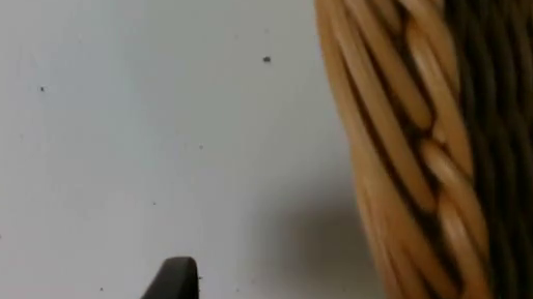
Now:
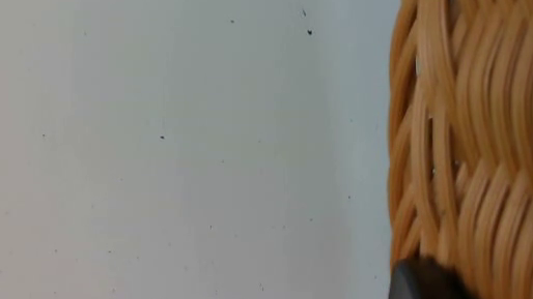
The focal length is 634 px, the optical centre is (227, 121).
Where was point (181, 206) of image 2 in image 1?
[324, 183]
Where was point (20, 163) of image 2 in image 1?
[8, 147]
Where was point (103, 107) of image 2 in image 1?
[146, 17]
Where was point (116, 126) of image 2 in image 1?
[178, 51]
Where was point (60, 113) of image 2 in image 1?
[67, 41]
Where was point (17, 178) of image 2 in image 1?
[7, 174]
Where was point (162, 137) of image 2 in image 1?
[269, 58]
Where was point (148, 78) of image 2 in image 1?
out of view
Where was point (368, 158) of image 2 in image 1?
out of view
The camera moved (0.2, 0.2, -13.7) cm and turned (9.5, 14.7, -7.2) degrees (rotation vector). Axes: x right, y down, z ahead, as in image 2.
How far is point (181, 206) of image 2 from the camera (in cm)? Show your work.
Same point in image 1: (324, 183)
Lens distortion: small
With the camera's turn undone = (324, 183) rotated by (-9.5, -14.7, 7.2) degrees = (145, 293)
Disparity in y = 293 - 206 = 87 px
Pixels from centre = 293 - 121 = 172 px
Depth = (focal length * move down - pixels from centre * move ahead) / disparity = (634 * 0.2 - 172 * (-13.7)) / 87 = (126.8 - (-2356.4)) / 87 = 2483.2 / 87 = 28.5 cm
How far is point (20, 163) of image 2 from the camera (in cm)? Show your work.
Same point in image 1: (8, 147)
Lens distortion: small
With the camera's turn undone = (8, 147) rotated by (-9.5, -14.7, 7.2) degrees = (-212, 222)
Disparity in x = -212 - 20 = -232 px
Pixels from centre = -212 - 227 = -439 px
Depth = (focal length * move right - pixels from centre * move ahead) / disparity = (634 * 0.2 - (-439) * (-13.7)) / (-232) = (126.8 - 6014.3) / (-232) = -5887.5 / (-232) = 25.4 cm
